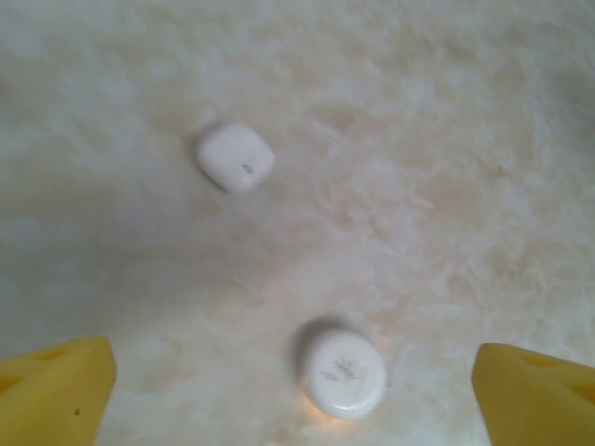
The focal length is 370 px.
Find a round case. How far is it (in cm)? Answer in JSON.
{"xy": [344, 373], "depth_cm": 21.5}
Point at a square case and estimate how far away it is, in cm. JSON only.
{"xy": [235, 158], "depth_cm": 23.7}
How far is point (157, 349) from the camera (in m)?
0.208
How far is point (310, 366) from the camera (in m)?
0.215
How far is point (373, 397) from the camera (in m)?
0.210
